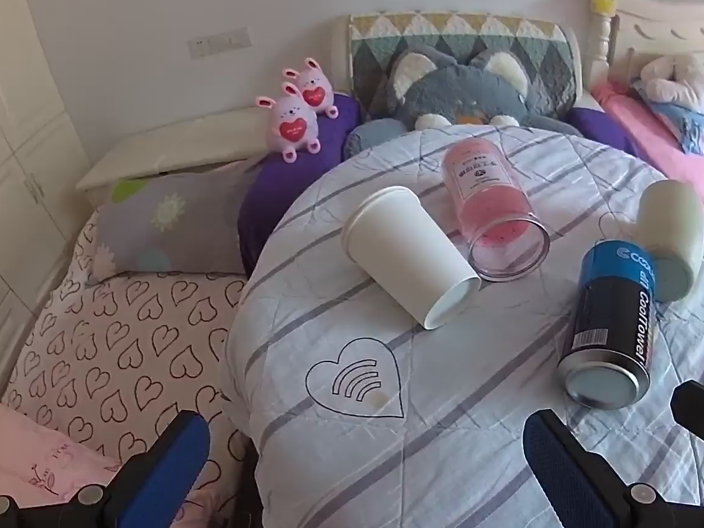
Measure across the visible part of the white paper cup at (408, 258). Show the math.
Actual size ≈ 5.9 cm
Opposite edges: (382, 287), (438, 227)
Size in pixels = √((438 − 382)² + (287 − 227)²) = 82 px
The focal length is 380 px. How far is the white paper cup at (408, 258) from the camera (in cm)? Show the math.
Depth = focal length × actual size / size in pixels = 380 × 5.9 / 82 = 27.3 cm
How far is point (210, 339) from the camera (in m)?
0.822
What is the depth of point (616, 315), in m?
0.195
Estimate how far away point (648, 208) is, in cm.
26.8
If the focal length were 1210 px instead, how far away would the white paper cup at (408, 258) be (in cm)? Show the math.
Depth = focal length × actual size / size in pixels = 1210 × 5.9 / 82 = 87.1 cm
